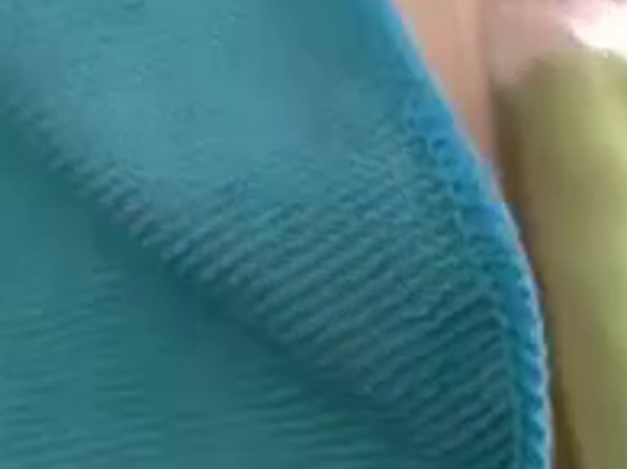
Distance, the point at (541, 94) to the point at (40, 448), in millimeters? 205 mm
Distance, the point at (493, 149) to the point at (496, 303), in millimeters? 217 mm
Distance, the point at (503, 274) to the point at (461, 335), in millimeters? 8 mm
How big is the depth gap between the point at (493, 149) and the point at (496, 303), in millimeters? 212 mm
depth of the point at (503, 274)
Measure in millimeters. 111 mm
In terms of distance to the camera, which is greater: the point at (541, 94) or the point at (390, 184)? The point at (541, 94)
